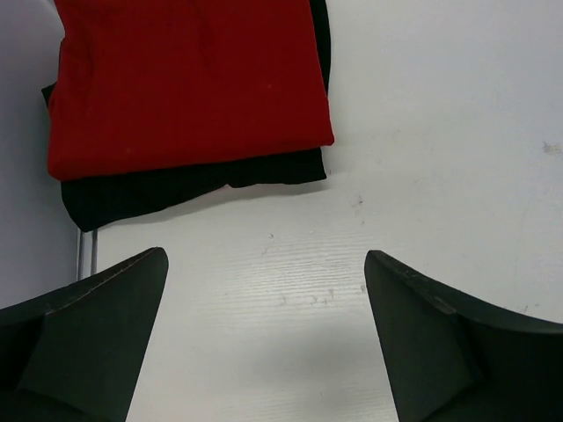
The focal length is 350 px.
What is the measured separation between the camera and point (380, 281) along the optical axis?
0.423 ft

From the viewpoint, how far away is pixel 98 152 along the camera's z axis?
312 mm

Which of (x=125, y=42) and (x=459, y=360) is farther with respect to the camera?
(x=125, y=42)

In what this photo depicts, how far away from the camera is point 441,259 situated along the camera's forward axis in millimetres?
321

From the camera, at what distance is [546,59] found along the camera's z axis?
0.357m

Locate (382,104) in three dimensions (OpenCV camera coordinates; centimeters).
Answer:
(11.3, -12.2, 37.1)

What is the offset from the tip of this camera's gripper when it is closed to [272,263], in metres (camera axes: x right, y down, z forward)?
(0.000, 0.030, 0.195)

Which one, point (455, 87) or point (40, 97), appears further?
point (40, 97)

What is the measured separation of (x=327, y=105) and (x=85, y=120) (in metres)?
0.228

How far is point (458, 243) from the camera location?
0.323 metres

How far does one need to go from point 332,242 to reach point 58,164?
0.892 feet

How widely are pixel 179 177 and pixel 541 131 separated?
36.0 cm

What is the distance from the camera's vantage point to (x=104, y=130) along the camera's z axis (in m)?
0.317

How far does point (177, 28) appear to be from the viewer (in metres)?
0.338

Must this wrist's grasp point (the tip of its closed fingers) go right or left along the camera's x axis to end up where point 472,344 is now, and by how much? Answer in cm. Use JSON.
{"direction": "right", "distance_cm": 4.6}

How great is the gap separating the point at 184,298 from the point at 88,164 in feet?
0.518

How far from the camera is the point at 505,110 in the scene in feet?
1.146

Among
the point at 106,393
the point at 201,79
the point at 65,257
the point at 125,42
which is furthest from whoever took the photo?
the point at 65,257

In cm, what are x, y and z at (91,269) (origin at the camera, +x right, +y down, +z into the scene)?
(-20.5, 5.8, 37.6)

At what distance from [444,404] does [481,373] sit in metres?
0.021

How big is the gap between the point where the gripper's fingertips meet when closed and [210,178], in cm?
19.2

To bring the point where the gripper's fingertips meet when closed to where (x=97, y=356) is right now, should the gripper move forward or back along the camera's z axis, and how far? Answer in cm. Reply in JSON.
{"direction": "back", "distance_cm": 5.6}

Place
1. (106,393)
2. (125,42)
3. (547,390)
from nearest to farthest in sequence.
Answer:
(547,390), (106,393), (125,42)

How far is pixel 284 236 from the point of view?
0.350 m

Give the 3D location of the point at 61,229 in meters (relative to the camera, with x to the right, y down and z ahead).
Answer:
(-0.255, 0.015, 0.400)

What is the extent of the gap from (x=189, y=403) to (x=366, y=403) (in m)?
0.163
